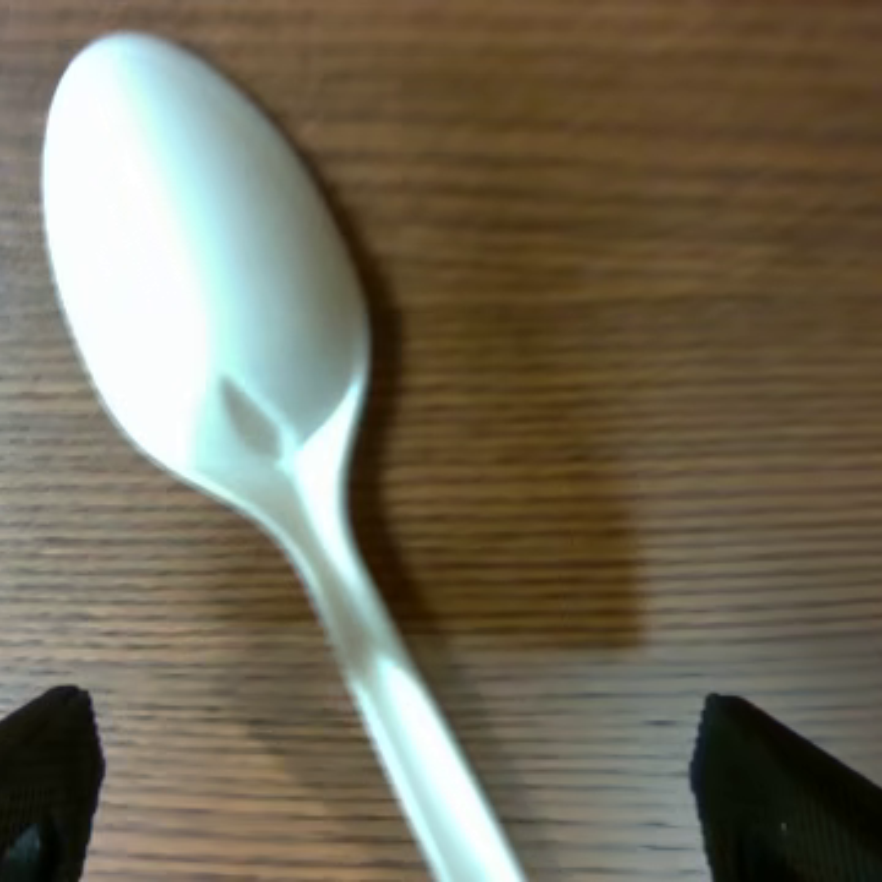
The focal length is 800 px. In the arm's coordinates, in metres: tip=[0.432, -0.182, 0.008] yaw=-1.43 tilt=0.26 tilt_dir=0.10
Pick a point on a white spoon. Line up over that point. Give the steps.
White spoon: at (202, 268)
Going straight down, the gripper lands at: (392, 670)
Gap right in the image ≈ -0.023 m
Gap up in the image ≈ 0.055 m
Image right, in the arm's axes = (cos(yaw), sin(yaw)) = (cos(-1.43), sin(-1.43)) = (0.140, -0.990)
Image up, in the arm's axes = (-sin(yaw), cos(yaw)) = (0.990, 0.140)
Move = gap right · image right + gap up · image up = -0.023 · (0.140, -0.990) + 0.055 · (0.990, 0.140) = (0.051, 0.030) m
Goal = tip + move = (0.432, -0.182) + (0.051, 0.030) = (0.483, -0.152) m
Length of the move = √(0.051² + 0.030²) = 0.059 m
Lined up before moving (within 0.02 m)? 0.059 ≥ 0.02, so no
